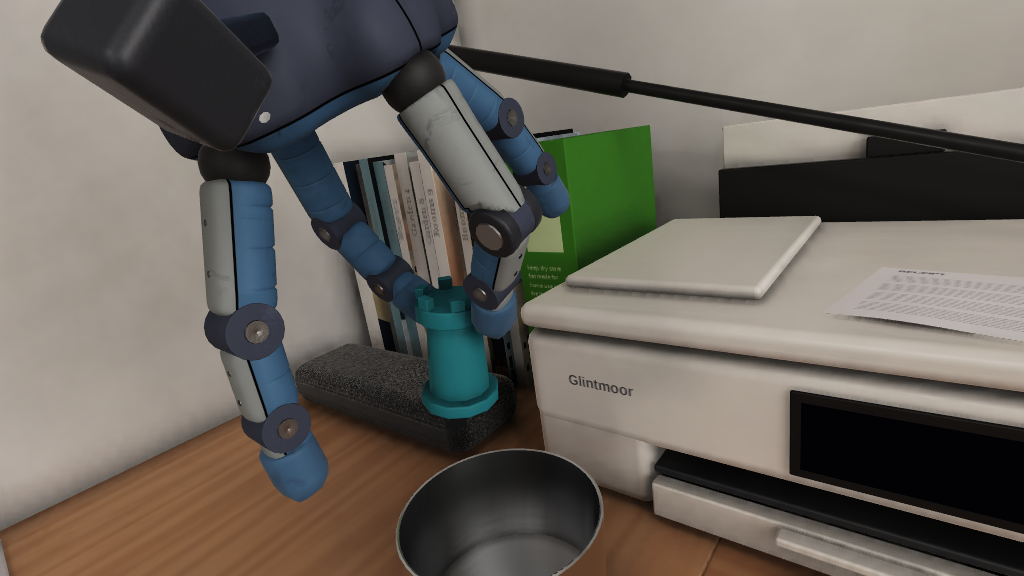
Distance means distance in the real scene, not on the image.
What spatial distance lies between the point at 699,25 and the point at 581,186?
335 mm

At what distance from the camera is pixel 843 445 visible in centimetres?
28.3

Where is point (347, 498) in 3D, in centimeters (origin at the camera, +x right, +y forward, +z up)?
(-14.5, 45.3, -18.6)

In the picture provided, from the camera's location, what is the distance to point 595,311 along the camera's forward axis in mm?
362

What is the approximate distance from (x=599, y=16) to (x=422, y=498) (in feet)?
2.28

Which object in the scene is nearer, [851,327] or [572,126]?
[851,327]

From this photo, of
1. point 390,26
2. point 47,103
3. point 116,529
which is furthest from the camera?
point 47,103

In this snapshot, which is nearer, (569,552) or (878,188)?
(569,552)

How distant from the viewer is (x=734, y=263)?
38.8cm

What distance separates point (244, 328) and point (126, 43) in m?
0.10

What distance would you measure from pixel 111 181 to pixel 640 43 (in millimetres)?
666

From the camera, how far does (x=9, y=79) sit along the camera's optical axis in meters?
0.47

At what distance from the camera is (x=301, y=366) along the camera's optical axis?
0.65 metres

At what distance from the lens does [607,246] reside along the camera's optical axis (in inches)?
22.23

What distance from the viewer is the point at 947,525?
288 mm

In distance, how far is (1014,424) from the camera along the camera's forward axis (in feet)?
0.78

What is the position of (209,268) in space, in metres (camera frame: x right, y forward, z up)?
(-0.089, 0.151, 0.006)

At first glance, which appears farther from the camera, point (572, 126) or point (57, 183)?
point (572, 126)

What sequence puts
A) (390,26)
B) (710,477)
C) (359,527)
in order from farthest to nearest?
(359,527)
(710,477)
(390,26)

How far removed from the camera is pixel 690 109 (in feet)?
2.32

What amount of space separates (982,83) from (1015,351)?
45.8 cm

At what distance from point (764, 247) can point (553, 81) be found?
0.28m

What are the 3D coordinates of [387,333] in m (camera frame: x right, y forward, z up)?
(-0.182, 0.751, -0.066)
